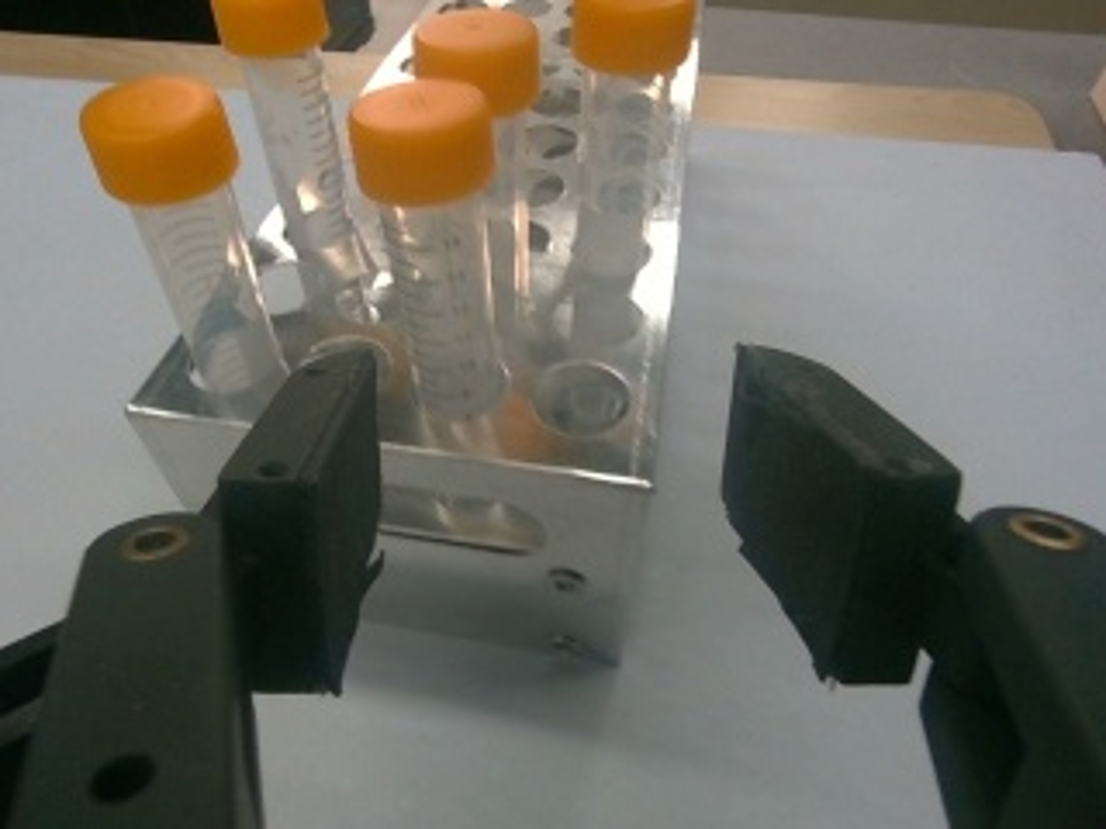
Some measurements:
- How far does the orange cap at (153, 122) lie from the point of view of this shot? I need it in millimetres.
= 108
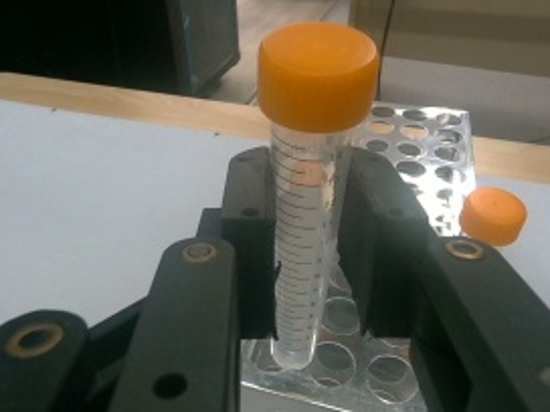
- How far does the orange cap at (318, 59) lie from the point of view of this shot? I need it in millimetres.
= 63
